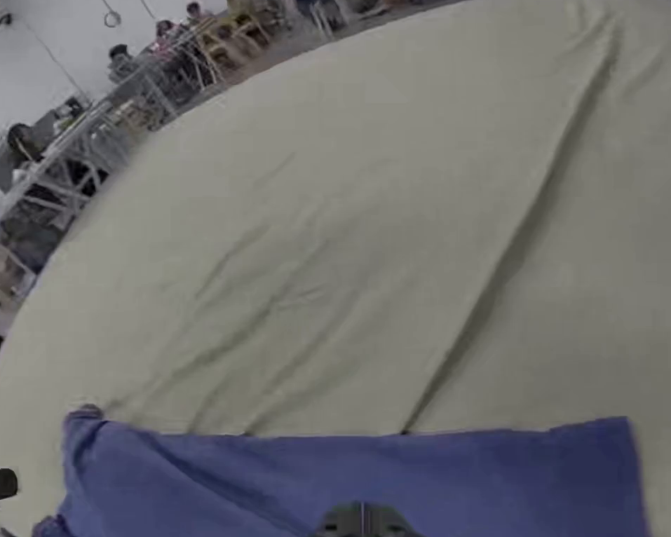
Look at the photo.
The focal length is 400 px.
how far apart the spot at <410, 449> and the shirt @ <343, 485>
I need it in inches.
2.1 in
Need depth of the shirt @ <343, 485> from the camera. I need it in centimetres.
25.0 cm
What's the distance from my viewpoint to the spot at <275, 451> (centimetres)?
29.1 cm
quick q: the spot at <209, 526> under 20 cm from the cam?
no
